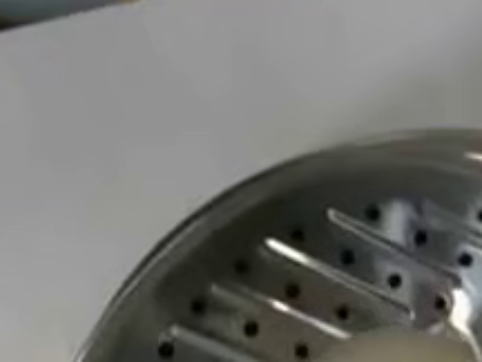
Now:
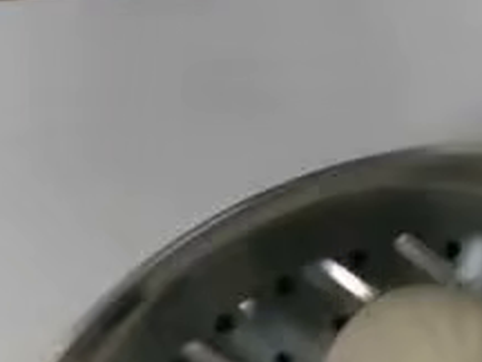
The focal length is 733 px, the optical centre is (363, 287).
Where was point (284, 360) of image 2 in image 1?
[252, 328]
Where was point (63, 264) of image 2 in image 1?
[32, 281]
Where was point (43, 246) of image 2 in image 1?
[10, 268]
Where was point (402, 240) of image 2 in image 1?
[331, 214]
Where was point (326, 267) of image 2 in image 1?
[273, 245]
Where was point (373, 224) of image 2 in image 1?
[304, 202]
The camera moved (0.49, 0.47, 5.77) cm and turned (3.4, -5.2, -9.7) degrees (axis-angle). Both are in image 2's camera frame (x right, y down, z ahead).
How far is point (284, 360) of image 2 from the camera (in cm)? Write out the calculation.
Same point in image 1: (252, 328)
Lens distortion: small
Corrected for the turn = (252, 328) rotated by (-3.4, 5.2, 9.7) degrees = (310, 357)
Disparity in x = 310 - 284 = 26 px
Pixels from centre = 310 - 363 = -53 px
Depth = (focal length * move right - pixels from centre * move ahead) / disparity = (733 * 0.49 - (-53) * 5.77) / 26 = (359.17 - (-305.81)) / 26 = 664.98 / 26 = 25.6 cm
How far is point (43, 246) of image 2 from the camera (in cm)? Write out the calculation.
Same point in image 1: (10, 268)
Lens distortion: small
Corrected for the turn = (10, 268) rotated by (-3.4, 5.2, 9.7) degrees = (93, 260)
Disparity in x = 93 - 43 = 50 px
Pixels from centre = 93 - 363 = -270 px
Depth = (focal length * move right - pixels from centre * move ahead) / disparity = (733 * 0.49 - (-270) * 5.77) / 50 = (359.17 - (-1557.9)) / 50 = 1917.07 / 50 = 38.3 cm
